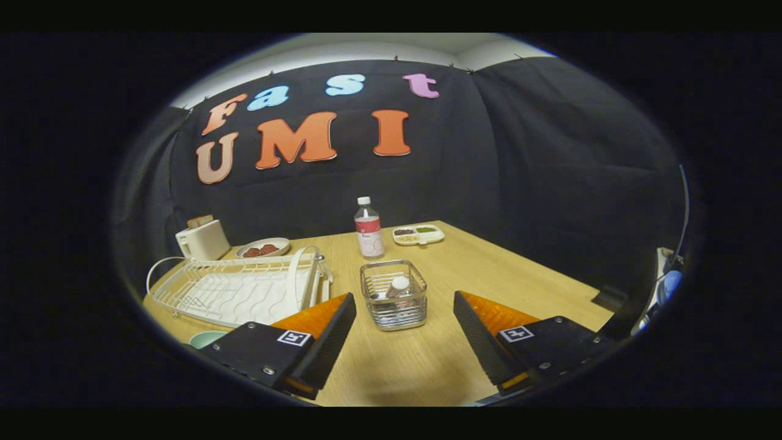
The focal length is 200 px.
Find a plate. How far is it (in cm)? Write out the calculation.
Pixel: (427, 237)
Edge pixels: (392, 236), (443, 233)
Size in the image = sqrt((443 - 392)^2 + (236 - 233)^2) = 51 px
Real size: about 16.5 cm
Distance from the camera = focal length * real size / size in the image = 200 * 16.5 / 51 = 64.7 cm
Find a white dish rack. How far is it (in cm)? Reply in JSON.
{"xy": [242, 291], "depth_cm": 31.5}
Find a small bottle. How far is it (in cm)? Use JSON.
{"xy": [368, 217], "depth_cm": 46.7}
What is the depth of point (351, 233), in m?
0.800
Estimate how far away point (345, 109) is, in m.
0.661
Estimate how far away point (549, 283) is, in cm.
28.2
